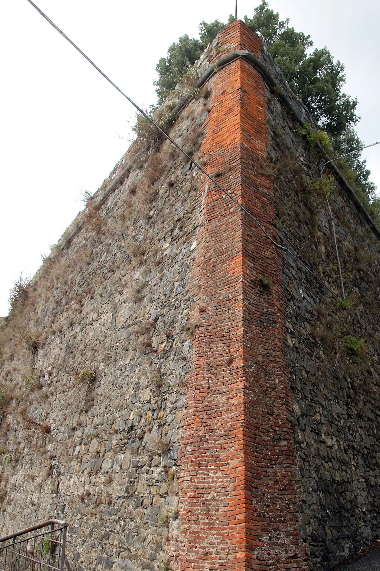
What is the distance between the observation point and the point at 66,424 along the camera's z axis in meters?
9.85

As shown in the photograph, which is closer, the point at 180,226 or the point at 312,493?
the point at 312,493

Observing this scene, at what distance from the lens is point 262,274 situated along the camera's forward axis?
6931 millimetres

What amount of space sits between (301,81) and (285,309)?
15572mm

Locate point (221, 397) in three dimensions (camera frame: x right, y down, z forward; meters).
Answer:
(0.39, 1.37, 5.98)

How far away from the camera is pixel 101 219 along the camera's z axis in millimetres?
12546

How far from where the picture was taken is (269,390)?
608cm

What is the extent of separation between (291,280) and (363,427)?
2.98m

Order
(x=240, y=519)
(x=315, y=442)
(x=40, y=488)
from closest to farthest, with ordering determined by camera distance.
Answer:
(x=240, y=519)
(x=315, y=442)
(x=40, y=488)

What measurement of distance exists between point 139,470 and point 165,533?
116 centimetres

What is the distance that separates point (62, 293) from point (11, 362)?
3.41m

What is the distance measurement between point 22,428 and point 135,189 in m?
6.39

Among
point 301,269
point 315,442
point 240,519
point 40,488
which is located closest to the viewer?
point 240,519

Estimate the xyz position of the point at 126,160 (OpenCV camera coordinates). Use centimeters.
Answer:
(-152, -303, 1236)

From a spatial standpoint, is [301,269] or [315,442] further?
[301,269]

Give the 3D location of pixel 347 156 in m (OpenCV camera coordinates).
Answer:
(5.41, -4.40, 16.88)

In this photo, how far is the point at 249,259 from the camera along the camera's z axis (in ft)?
22.5

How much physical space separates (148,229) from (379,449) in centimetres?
596

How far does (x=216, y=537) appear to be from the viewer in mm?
5237

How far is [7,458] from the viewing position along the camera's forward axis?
12.2 m

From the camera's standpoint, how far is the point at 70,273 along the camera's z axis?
13.5m

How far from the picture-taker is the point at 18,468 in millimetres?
11468
